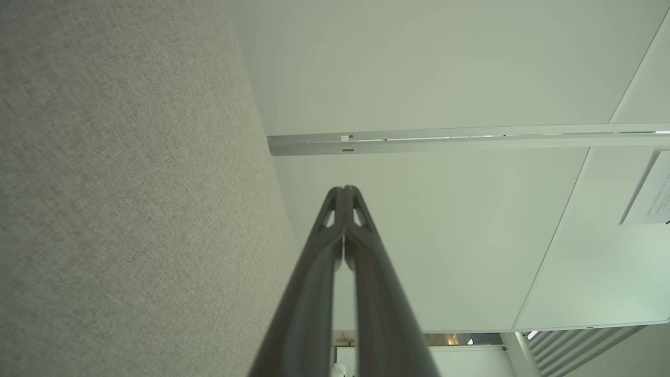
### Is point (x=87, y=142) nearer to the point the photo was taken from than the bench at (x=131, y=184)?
yes

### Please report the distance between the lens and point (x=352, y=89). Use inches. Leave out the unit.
26.6

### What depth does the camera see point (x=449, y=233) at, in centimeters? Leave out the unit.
89.4

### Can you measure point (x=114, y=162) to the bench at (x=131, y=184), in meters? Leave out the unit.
0.017

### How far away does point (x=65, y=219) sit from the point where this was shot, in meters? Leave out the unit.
0.120

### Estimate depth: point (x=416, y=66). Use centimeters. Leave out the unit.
62.5

